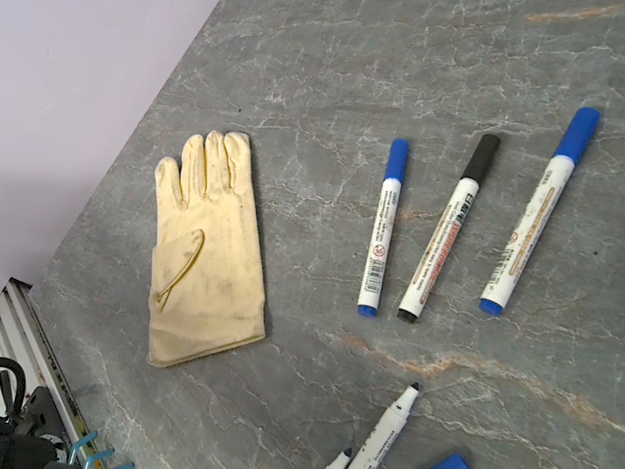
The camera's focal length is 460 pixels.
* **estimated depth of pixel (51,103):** 0.568 m
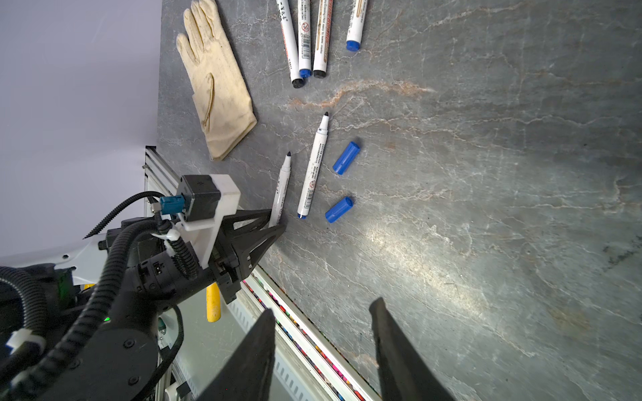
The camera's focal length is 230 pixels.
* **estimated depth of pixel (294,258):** 0.318 m
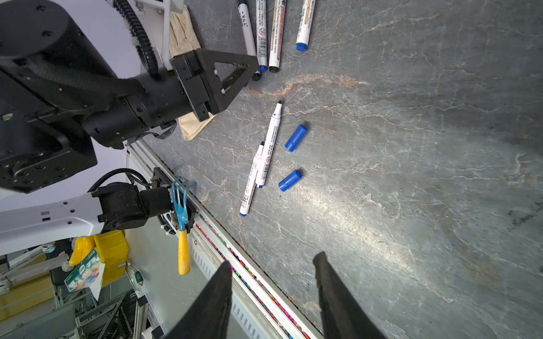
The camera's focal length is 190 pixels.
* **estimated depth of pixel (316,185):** 0.246 m
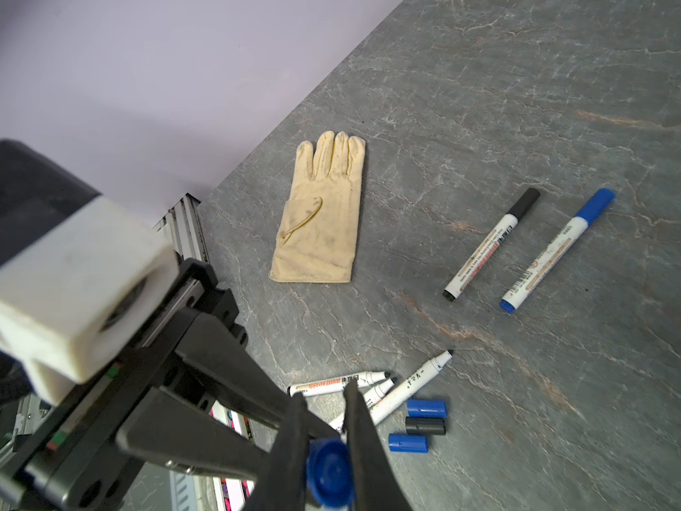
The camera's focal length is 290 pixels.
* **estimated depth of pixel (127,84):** 0.456 m
